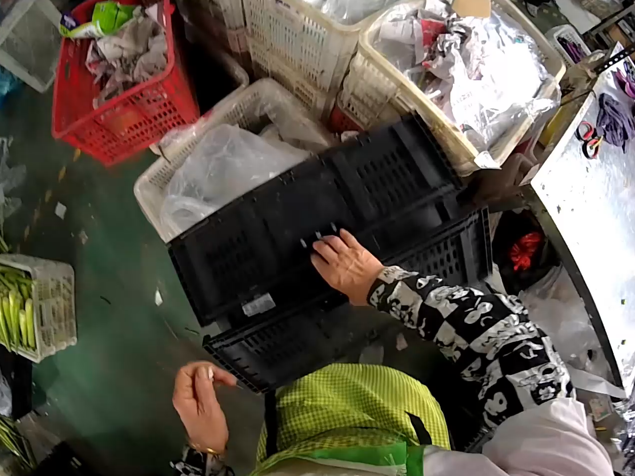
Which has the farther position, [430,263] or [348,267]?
[430,263]

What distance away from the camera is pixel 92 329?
132.4 centimetres

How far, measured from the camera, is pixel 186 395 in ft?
1.047

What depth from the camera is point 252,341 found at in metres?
0.582

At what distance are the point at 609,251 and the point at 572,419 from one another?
25.04 inches

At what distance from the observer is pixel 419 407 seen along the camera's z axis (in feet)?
1.900

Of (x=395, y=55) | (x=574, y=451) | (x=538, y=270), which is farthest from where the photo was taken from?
(x=538, y=270)

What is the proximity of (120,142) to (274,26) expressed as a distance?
61.7cm

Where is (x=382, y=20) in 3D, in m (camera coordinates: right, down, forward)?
(0.129, -0.489, 0.548)

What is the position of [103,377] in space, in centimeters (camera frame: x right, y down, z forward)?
(-133.7, 81.2, 138.8)

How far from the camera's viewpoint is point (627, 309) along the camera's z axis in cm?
51.9

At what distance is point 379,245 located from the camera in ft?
1.975

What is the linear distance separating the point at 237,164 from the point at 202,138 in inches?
6.53

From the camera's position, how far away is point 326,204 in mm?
582

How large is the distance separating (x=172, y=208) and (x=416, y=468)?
2.819 ft

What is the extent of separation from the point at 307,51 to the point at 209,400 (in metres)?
0.831

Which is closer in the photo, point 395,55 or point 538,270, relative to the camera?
point 395,55

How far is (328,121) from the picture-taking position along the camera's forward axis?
1017mm

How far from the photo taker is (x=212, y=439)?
309 millimetres

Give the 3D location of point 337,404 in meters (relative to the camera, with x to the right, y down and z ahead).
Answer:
(0.037, 0.363, 0.600)

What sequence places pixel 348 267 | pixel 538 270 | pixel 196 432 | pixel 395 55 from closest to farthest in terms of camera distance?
pixel 196 432
pixel 348 267
pixel 395 55
pixel 538 270

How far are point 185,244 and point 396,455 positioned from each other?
560 mm
